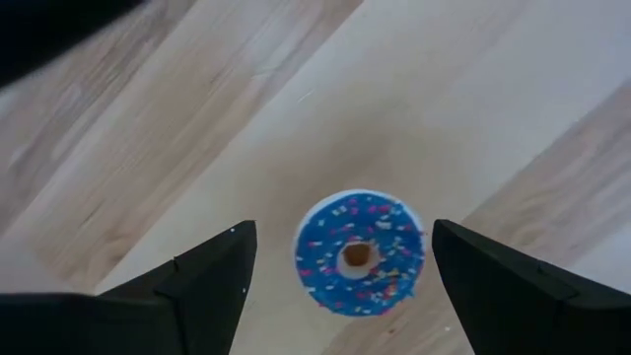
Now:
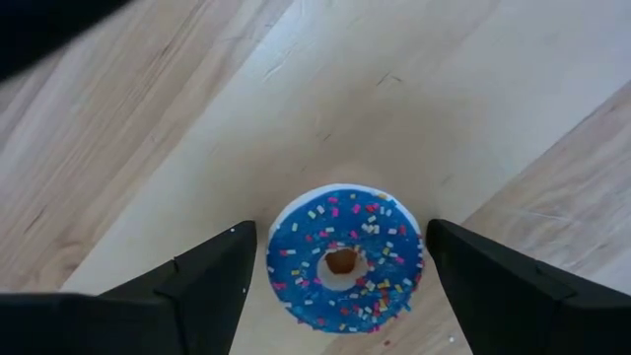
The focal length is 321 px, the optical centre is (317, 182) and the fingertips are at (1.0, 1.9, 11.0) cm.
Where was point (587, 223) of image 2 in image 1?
[560, 227]
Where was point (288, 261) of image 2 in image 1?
[314, 252]
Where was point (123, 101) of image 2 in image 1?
[177, 116]
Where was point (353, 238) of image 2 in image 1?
[369, 232]
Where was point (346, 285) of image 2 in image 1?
[360, 274]
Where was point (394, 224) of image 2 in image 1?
[402, 222]
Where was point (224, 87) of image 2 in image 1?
[263, 107]
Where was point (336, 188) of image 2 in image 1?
[355, 192]
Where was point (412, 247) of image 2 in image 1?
[416, 241]
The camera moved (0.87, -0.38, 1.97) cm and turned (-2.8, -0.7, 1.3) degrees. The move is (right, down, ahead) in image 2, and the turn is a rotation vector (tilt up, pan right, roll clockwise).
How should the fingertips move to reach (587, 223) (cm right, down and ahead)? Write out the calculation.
In image 1: (560, 227)
Lens distortion: small
With the camera's turn undone = (560, 227) rotated by (2.8, 0.7, -1.3) degrees = (566, 206)
Disparity in x = 566 − 587 = -21 px
Pixels from centre = 566 − 317 = 249 px
Depth = (focal length × move right − pixels from centre × move ahead) / disparity = (321 × 0.87 − 249 × 1.97) / (-21) = (279.27 − 490.53) / (-21) = -211.26 / (-21) = 10.1 cm
Right of the camera = (x − centre x) × depth / focal length = (587 − 317) × 10.1 / 321 = 8.5 cm
Down from the camera = (y − centre y) × depth / focal length = (223 − 182) × 10.1 / 321 = 1.3 cm
From the fingertips = (right, down, depth) − fingertips = (8.5, 1.3, 10.1) − (1.0, 1.9, 11.0) = (7.5, -0.6, -0.9) cm
Between the fingers? no
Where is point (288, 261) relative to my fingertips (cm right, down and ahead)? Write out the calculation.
In image 1: (314, 252)
Lens distortion: small
With the camera's turn undone = (314, 252) rotated by (2.8, 0.7, -1.3) degrees = (319, 236)
Disparity in x = 319 − 288 = 31 px
Pixels from centre = 319 − 317 = 2 px
Depth = (focal length × move right − pixels from centre × move ahead) / disparity = (321 × 0.87 − 2 × 1.97) / 31 = (279.27 − 3.94) / 31 = 275.33 / 31 = 8.9 cm
Right of the camera = (x − centre x) × depth / focal length = (288 − 317) × 8.9 / 321 = -0.8 cm
Down from the camera = (y − centre y) × depth / focal length = (261 − 182) × 8.9 / 321 = 2.2 cm
From the fingertips = (right, down, depth) − fingertips = (-0.8, 2.2, 8.9) − (1.0, 1.9, 11.0) = (-1.8, 0.3, -2.1) cm
Between the fingers? yes
